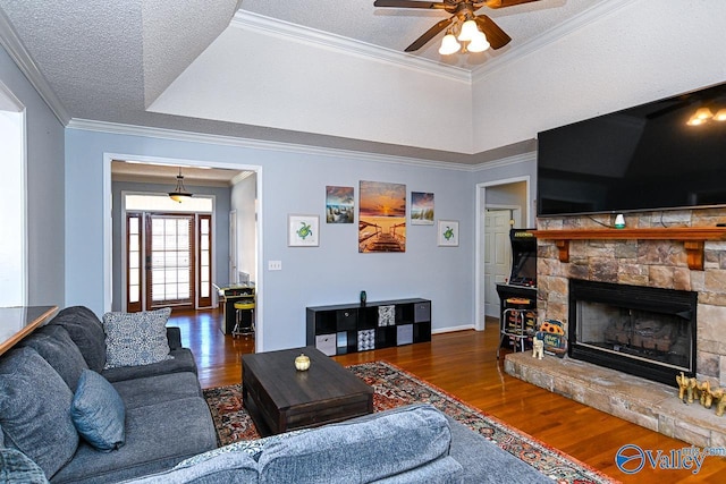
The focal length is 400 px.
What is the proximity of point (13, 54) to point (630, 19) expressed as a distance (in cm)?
482

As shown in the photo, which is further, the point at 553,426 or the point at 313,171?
the point at 313,171

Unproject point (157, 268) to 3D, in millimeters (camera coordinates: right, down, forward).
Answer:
(-4224, 535, 8250)

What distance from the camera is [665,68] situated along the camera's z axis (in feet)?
11.3

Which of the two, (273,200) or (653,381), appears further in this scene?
(273,200)

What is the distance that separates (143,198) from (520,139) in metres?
7.17

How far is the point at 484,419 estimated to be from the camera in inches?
123

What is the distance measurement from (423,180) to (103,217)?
4.11 m

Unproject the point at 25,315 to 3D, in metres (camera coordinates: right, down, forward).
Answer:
(-1.79, 0.39, 2.13)

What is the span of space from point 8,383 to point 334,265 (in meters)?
3.98

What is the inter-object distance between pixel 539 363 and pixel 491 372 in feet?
1.71

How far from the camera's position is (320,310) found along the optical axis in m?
5.00

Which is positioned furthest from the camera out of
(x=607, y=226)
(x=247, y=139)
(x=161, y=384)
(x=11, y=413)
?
(x=247, y=139)

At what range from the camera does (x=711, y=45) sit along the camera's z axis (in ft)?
10.2

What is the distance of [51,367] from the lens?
1.90m

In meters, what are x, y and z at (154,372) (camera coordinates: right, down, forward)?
(-1.52, 0.95, 2.94)

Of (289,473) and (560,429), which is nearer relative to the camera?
(289,473)

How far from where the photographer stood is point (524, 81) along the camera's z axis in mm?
4746

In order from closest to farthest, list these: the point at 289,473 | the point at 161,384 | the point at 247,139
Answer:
1. the point at 289,473
2. the point at 161,384
3. the point at 247,139

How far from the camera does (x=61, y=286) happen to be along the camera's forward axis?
3924 millimetres

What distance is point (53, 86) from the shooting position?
3131 millimetres

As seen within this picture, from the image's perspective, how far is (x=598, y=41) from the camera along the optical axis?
13.0 ft

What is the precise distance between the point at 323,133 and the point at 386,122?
85 centimetres
